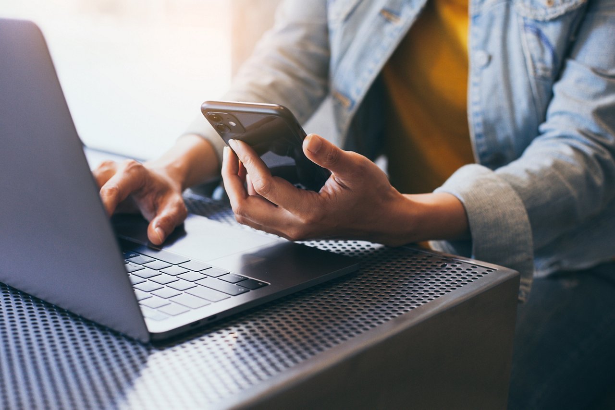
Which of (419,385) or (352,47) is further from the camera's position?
(352,47)

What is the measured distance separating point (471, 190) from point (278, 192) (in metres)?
0.26

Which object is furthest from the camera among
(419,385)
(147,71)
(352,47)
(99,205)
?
(147,71)

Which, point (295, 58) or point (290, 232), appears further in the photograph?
point (295, 58)

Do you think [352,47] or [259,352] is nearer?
[259,352]

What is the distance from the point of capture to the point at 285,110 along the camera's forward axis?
0.45 metres

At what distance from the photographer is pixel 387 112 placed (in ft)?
3.57

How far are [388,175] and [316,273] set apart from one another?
0.72 meters

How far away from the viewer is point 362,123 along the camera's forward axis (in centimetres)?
109

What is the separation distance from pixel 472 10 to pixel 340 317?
674 mm

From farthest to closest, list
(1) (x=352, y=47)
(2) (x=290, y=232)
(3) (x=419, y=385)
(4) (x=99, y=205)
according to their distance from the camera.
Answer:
1. (1) (x=352, y=47)
2. (2) (x=290, y=232)
3. (3) (x=419, y=385)
4. (4) (x=99, y=205)

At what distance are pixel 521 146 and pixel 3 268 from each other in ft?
2.54

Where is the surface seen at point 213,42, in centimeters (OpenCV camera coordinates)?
(-27, -47, 160)

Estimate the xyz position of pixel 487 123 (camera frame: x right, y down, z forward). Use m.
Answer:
(0.30, -0.13, 0.91)

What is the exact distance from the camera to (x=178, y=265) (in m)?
0.50

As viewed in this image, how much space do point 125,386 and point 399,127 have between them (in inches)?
33.1

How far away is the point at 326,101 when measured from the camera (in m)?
1.46

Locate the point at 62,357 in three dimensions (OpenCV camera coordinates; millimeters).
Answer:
(-161, 101, 364)

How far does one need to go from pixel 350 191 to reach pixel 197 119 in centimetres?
43

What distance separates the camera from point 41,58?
32 centimetres

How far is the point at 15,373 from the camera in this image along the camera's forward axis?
0.34 m

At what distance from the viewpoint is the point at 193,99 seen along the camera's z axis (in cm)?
176

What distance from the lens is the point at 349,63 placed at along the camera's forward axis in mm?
1020
